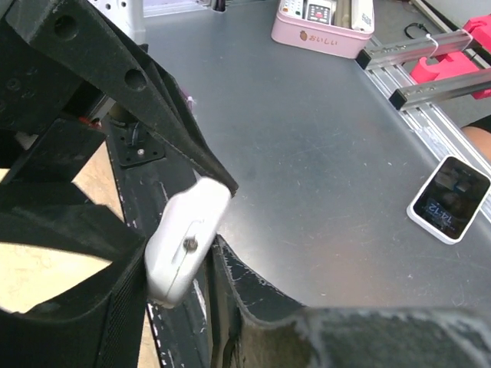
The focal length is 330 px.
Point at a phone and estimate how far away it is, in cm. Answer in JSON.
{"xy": [443, 208], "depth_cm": 47.7}
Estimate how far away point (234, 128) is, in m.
0.539
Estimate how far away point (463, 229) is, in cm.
46.2
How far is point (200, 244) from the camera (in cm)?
11.8
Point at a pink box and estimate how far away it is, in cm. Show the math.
Pixel: (333, 40)
Edges: (274, 25), (364, 47)
Span in pixels = sqrt((364 - 274)**2 + (47 - 25)**2) = 93 px
Physical span ~ 17.8 cm
Depth = focal length * physical span / span in pixels = 330 * 17.8 / 93 = 63.2 cm
